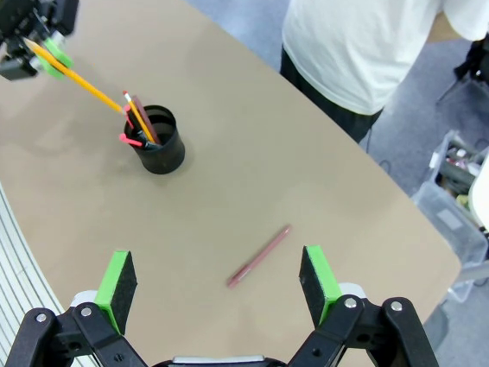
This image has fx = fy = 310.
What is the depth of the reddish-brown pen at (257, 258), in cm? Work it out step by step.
Actual size ≈ 13.8 cm
Edge pixels: (228, 286), (290, 227)
Apparent size = √((290 − 228)² + (286 − 227)²) = 86 px
Distance = focal length × actual size ÷ apparent size = 310 × 13.8 ÷ 86 = 49.7 cm
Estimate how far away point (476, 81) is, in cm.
164.7
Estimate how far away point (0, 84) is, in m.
0.671
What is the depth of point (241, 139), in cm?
56.4
